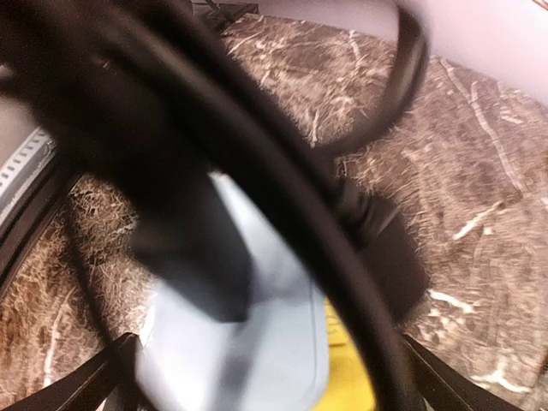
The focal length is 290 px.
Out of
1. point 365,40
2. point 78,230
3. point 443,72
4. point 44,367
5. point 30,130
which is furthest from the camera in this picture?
point 365,40

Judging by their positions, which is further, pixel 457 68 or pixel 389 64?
pixel 457 68

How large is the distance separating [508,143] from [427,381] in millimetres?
352

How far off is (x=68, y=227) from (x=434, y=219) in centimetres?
29.5

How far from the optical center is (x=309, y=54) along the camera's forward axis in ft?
1.161

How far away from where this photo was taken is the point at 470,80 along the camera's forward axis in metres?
0.356

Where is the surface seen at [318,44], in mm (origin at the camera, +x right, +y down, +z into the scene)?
(76, -231, 374)

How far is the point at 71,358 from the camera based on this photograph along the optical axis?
14.5 centimetres

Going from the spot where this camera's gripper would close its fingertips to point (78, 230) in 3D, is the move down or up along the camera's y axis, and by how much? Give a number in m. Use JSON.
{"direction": "up", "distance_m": 0.033}

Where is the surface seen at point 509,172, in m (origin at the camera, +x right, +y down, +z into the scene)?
(0.269, -0.037, 0.244)

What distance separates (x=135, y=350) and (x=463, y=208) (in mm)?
257

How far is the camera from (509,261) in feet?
0.610

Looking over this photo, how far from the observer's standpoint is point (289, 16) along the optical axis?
0.475 metres

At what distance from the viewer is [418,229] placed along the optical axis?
204 mm

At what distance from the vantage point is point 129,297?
17.2 cm

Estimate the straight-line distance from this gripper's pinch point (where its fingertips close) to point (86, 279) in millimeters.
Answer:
152

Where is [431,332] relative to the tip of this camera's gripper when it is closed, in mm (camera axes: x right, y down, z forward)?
(109, 31, 66)

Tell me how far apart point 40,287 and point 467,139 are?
1.411 ft

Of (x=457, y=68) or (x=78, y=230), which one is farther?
(x=457, y=68)

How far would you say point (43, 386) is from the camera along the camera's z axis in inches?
5.12

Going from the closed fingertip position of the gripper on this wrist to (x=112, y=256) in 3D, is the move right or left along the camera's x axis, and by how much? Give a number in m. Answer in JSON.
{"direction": "left", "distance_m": 0.109}

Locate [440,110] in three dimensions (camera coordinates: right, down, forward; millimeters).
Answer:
(209, -114, 296)

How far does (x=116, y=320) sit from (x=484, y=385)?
25.1 cm

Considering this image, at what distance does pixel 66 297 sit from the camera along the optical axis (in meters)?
0.168

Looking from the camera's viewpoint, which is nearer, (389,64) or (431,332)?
(431,332)

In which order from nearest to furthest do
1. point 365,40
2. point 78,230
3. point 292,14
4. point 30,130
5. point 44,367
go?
point 44,367 < point 78,230 < point 30,130 < point 365,40 < point 292,14

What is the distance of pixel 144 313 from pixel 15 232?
0.153 metres
